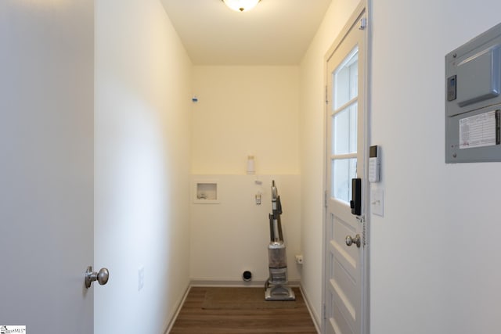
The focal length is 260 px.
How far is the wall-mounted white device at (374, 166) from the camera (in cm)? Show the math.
Edges: (375, 145), (374, 182)
Actual size ≈ 17.4 cm
Apparent size = √((375 - 374)² + (182 - 145)²) = 37 px
Depth = focal length × actual size / apparent size = 260 × 17.4 / 37 = 122.3 cm
